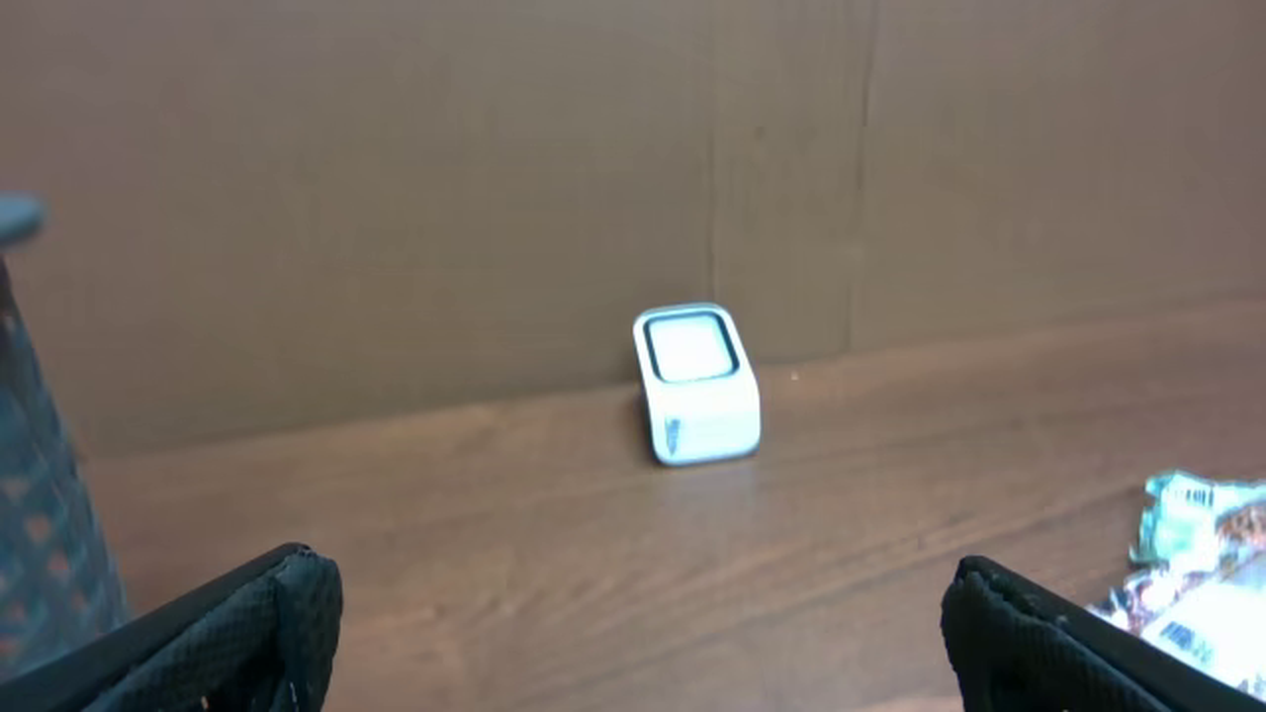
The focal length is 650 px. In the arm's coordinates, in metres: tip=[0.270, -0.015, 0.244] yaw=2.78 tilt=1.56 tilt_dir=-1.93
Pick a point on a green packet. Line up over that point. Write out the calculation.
Green packet: pixel (1201, 527)
Going straight down, the gripper lands: below the image
Error right in the image ~ 0.326 m
Error up in the image ~ 0.227 m
Image right, in the arm's axes = (cos(yaw), sin(yaw)) = (cos(2.78), sin(2.78)) = (-0.935, 0.354)
Image up, in the arm's axes = (-sin(yaw), cos(yaw)) = (-0.354, -0.935)
Move = error right * image right + error up * image up = 0.326 * (-0.935, 0.354) + 0.227 * (-0.354, -0.935) = (-0.385, -0.097) m
New position = tip + move = (0.270, -0.015) + (-0.385, -0.097) = (-0.115, -0.112) m
Distance to move = sqrt((-0.385)**2 + (-0.097)**2) = 0.397 m
Lined up already (within 0.02 m)? 0.397 >= 0.02, so no
